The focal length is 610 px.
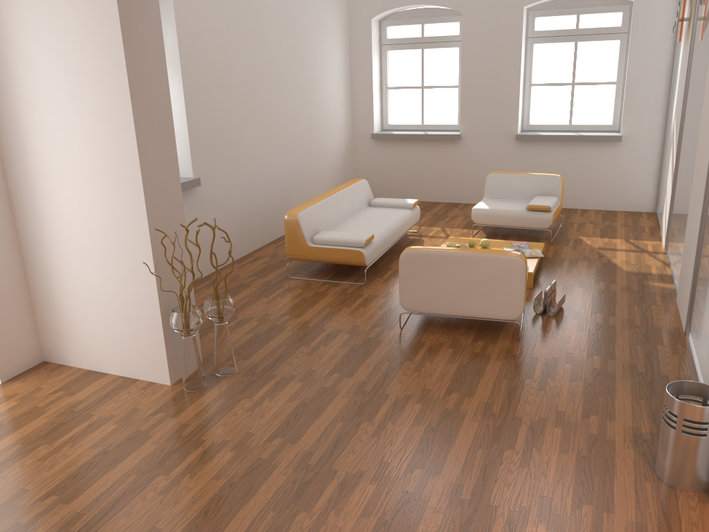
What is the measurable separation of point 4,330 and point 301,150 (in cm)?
452

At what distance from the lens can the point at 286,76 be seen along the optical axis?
734 centimetres

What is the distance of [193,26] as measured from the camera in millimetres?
5654

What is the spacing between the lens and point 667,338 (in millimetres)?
4442

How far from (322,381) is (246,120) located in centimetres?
362

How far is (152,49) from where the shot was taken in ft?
11.8

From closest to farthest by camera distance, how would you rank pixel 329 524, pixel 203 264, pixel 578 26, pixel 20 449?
pixel 329 524 < pixel 20 449 < pixel 203 264 < pixel 578 26

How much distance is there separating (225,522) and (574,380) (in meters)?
2.32

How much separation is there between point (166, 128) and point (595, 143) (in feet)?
20.3

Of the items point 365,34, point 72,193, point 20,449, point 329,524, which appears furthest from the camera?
point 365,34

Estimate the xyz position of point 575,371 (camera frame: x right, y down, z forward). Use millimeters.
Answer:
(1440, 690, 4010)

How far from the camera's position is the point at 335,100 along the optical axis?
8.67 meters

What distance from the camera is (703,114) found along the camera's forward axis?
4.60 meters

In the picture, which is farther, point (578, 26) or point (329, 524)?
point (578, 26)

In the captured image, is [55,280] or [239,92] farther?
[239,92]

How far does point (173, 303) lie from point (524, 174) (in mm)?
4890

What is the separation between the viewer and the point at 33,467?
127 inches

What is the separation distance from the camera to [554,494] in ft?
9.45

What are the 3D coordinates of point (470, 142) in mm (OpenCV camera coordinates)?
(1646, -1754, 8713)

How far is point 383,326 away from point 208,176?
249 centimetres

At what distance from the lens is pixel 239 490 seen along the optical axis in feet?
9.79

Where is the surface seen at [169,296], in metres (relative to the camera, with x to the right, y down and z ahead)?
(-1.18, 0.20, 3.93)

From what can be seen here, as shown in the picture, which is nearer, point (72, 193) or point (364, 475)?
point (364, 475)
